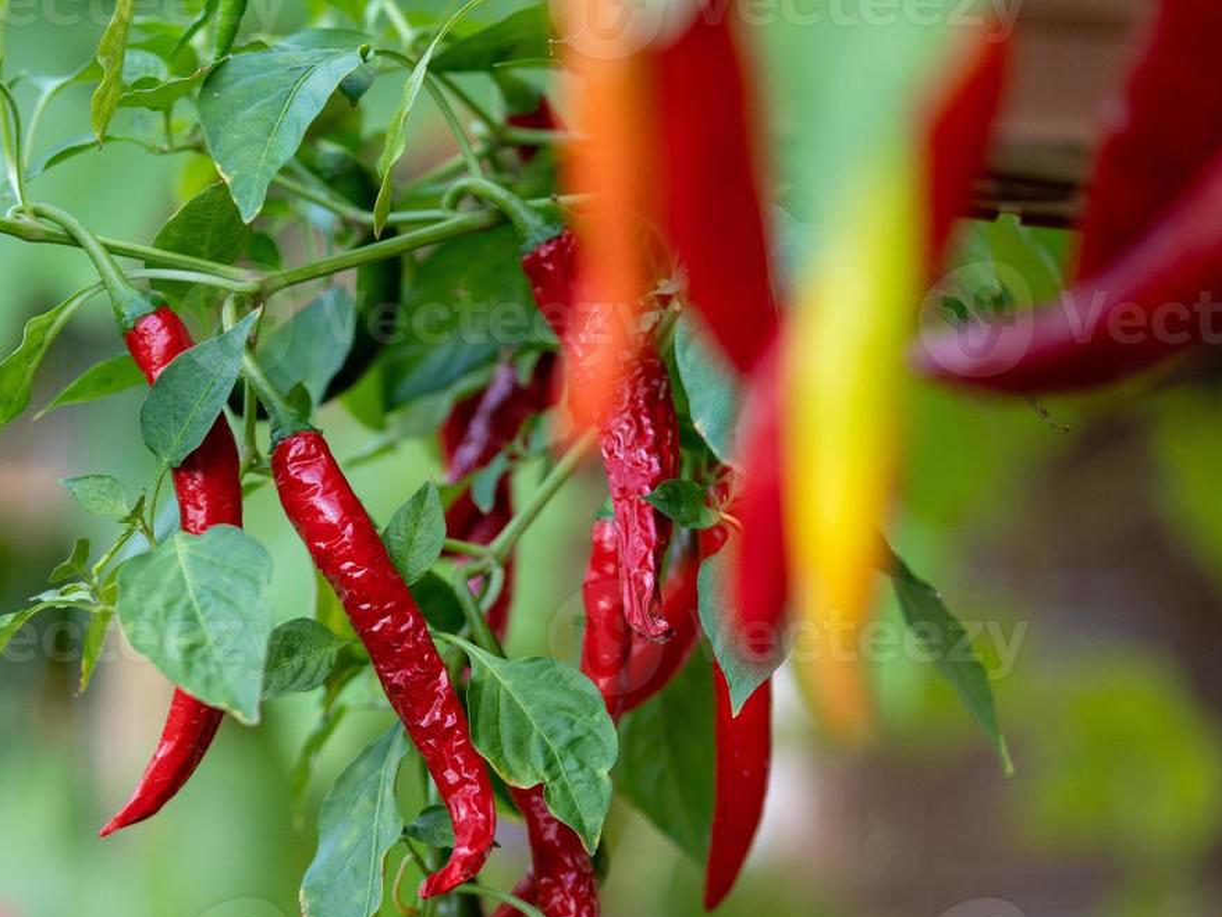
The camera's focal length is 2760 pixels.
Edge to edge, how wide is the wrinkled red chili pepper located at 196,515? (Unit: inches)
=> 0.4 inches
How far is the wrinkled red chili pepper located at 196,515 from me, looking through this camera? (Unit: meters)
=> 0.543 meters
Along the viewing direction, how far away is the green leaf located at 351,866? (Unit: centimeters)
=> 53.2 centimeters
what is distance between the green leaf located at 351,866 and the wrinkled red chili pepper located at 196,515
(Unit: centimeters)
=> 7.5 centimeters
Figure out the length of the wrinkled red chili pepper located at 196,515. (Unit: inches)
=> 3.8 inches
